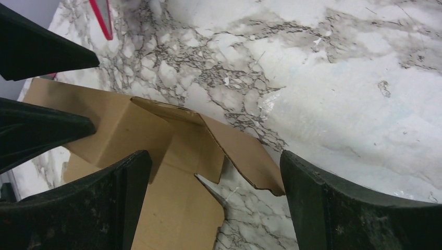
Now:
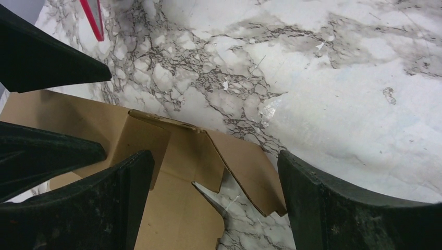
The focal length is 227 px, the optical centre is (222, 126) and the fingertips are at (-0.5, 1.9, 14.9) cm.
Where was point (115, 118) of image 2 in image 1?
[116, 104]
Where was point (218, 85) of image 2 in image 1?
[220, 80]
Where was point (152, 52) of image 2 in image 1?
[158, 50]
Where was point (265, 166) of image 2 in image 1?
[264, 158]
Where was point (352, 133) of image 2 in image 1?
[347, 125]
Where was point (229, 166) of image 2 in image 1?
[229, 155]
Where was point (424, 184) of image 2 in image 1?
[416, 175]
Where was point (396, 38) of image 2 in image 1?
[391, 32]
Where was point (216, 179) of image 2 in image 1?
[216, 171]
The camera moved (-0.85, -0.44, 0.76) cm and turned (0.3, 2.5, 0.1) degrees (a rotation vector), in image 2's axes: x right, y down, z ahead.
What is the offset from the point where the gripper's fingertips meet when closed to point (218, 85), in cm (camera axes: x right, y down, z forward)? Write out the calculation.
In image 1: (220, 80)
Lens distortion: small
Corrected for the turn = (220, 80) rotated by (-0.3, -2.5, -0.1) degrees = (210, 81)
Shift in x = 210 - 218 = -8 px, too small to triangulate
Depth by eye ≈ 21.8 cm
Right of the camera = (x - centre x) × depth / focal length = (218 - 222) × 21.8 / 227 = -0.4 cm
Down from the camera = (y - centre y) × depth / focal length = (85 - 126) × 21.8 / 227 = -3.9 cm
From the fingertips = (right, down, depth) - fingertips = (-0.4, -3.9, 21.8) - (-0.5, 1.9, 14.9) = (0.1, -5.8, 6.9) cm
Between the fingers? no
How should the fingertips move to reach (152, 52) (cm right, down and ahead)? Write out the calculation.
In image 1: (158, 50)
Lens distortion: small
Corrected for the turn = (158, 50) rotated by (-0.3, -2.5, -0.1) degrees = (147, 50)
Shift in x = 147 - 152 = -5 px, too small to triangulate
Depth by eye ≈ 26.9 cm
Right of the camera = (x - centre x) × depth / focal length = (152 - 222) × 26.9 / 227 = -8.3 cm
Down from the camera = (y - centre y) × depth / focal length = (52 - 126) × 26.9 / 227 = -8.8 cm
From the fingertips = (right, down, depth) - fingertips = (-8.3, -8.8, 26.9) - (-0.5, 1.9, 14.9) = (-7.8, -10.7, 12.0) cm
Between the fingers? no
